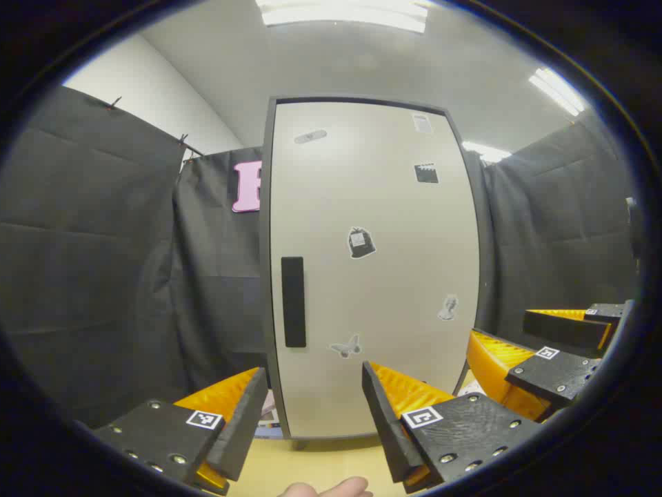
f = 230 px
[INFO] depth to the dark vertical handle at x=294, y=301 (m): 0.324
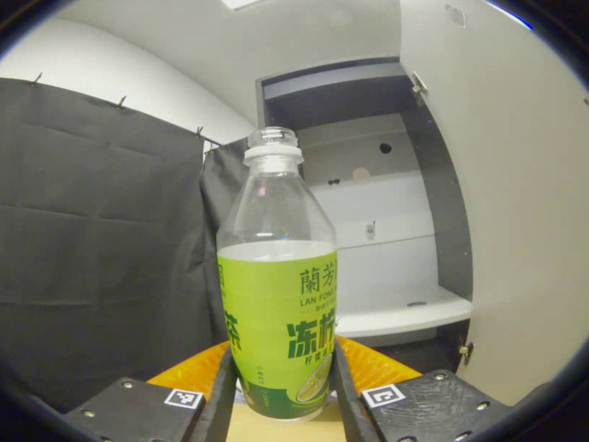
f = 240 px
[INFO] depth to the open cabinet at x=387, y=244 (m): 0.410
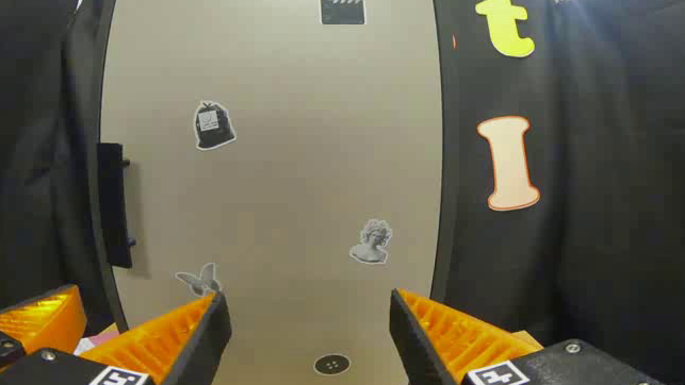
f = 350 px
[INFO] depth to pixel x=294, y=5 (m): 0.287
